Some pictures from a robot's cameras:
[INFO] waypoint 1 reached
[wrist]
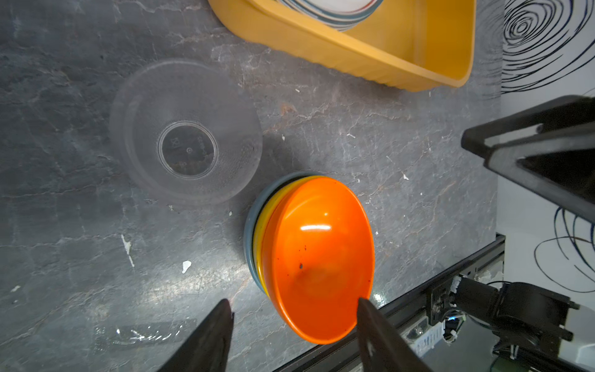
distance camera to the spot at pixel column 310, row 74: 9 in
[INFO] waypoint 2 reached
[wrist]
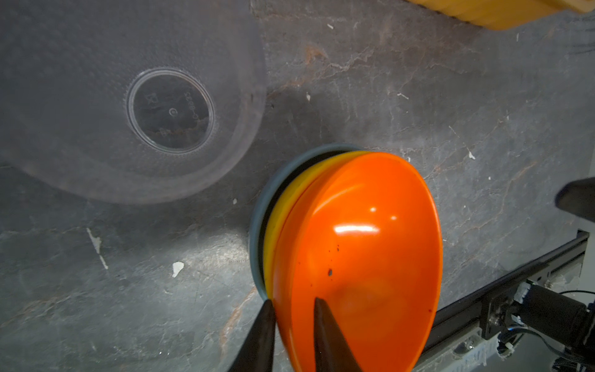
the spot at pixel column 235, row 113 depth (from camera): 6 in
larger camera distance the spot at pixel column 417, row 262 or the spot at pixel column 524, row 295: the spot at pixel column 524, row 295
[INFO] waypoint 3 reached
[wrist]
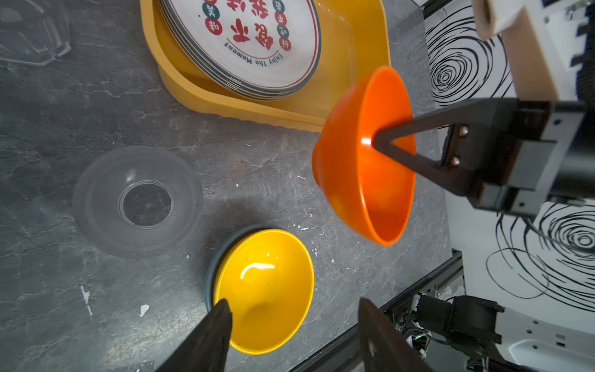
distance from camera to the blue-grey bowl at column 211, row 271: 8 in
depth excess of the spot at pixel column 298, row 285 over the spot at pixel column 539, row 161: 5 in
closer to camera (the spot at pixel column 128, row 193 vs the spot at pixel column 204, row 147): the spot at pixel column 128, row 193
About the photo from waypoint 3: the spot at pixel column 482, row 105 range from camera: 5 in
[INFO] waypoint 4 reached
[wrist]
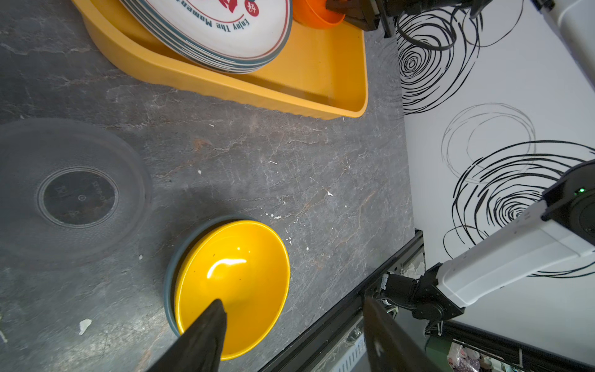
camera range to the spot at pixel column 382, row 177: 21 in
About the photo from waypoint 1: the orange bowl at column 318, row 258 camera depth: 8 in
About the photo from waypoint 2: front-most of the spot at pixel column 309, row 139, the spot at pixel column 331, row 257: the spot at pixel column 331, row 257
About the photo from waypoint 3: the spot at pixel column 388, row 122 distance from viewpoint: 7 in
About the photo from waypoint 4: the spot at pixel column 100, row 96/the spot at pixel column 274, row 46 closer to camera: the spot at pixel column 100, row 96
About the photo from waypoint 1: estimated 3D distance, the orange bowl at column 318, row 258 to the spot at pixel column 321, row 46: 7 in
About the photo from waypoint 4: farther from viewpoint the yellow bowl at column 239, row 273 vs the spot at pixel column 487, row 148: the spot at pixel column 487, row 148
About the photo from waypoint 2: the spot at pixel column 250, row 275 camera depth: 6 in
